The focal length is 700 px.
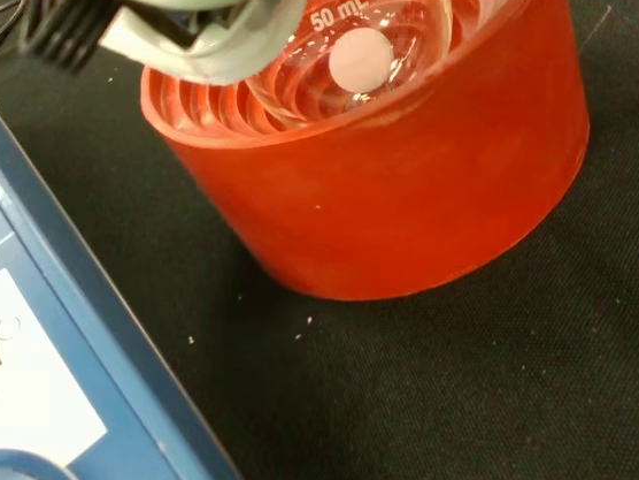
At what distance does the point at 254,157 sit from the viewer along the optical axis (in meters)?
0.13

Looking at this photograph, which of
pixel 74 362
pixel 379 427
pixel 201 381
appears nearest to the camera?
pixel 74 362

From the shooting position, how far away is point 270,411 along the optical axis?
0.15m

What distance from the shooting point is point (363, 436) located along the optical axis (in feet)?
0.45

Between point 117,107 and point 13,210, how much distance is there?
14.1 cm

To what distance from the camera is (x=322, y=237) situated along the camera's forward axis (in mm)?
143

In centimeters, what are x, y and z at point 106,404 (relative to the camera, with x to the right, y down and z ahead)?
(-3.4, 2.6, 11.1)

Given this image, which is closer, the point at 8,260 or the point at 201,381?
the point at 8,260

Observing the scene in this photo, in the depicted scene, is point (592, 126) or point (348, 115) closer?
point (348, 115)

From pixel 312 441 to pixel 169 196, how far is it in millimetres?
103

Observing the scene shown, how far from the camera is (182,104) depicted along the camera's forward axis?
0.518 ft

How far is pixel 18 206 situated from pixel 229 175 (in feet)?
0.13

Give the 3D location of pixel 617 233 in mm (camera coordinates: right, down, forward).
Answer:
(60, -1, 144)

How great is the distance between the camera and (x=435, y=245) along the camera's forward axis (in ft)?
0.47

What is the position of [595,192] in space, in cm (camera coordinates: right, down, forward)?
(5.9, -1.0, 15.3)

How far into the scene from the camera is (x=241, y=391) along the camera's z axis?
6.14 inches

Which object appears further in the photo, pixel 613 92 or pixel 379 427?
pixel 613 92

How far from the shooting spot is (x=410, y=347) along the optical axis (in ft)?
0.48

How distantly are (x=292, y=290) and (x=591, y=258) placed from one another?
0.07 metres

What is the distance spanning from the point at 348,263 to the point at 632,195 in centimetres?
6.1

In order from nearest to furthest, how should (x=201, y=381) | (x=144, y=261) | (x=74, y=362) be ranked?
(x=74, y=362) → (x=201, y=381) → (x=144, y=261)

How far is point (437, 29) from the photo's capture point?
0.15m

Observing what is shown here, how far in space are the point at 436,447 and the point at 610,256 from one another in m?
0.05
